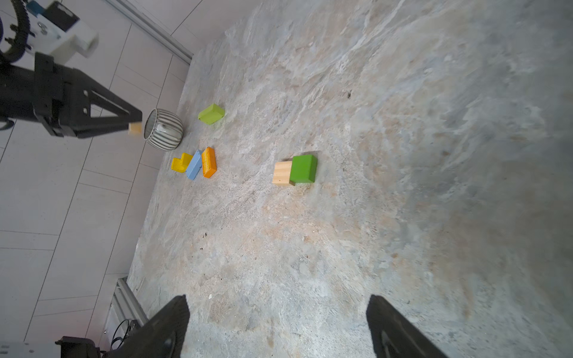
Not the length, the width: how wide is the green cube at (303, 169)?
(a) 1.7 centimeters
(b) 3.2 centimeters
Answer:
b
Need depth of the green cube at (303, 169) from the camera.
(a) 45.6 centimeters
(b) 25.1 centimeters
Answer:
b
